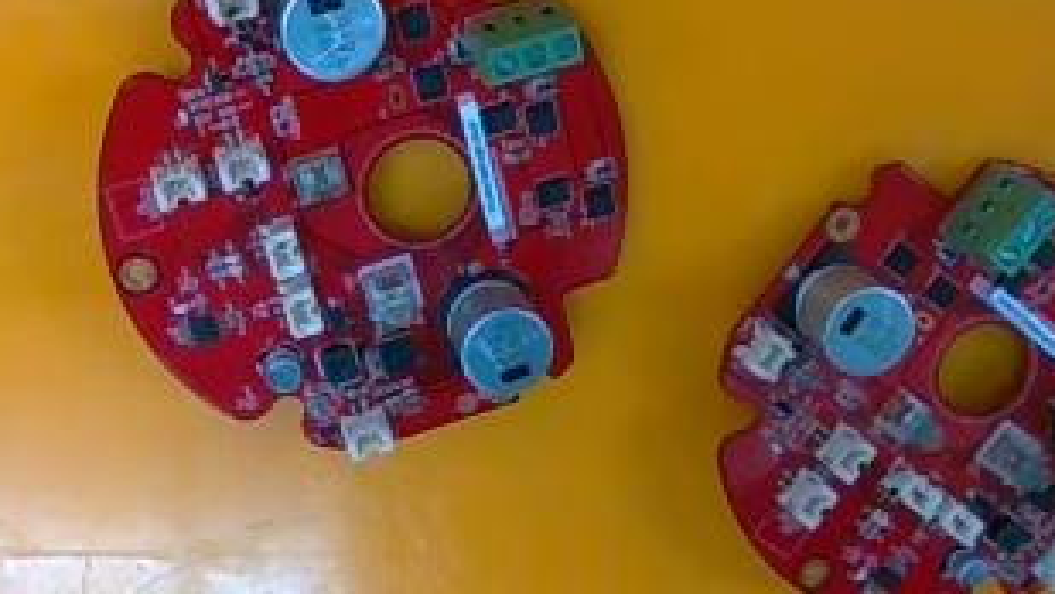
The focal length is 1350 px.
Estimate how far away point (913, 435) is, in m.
0.249
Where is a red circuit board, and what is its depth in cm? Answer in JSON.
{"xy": [209, 291], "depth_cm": 23.0}
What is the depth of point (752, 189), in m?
0.242
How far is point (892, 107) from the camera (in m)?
0.237
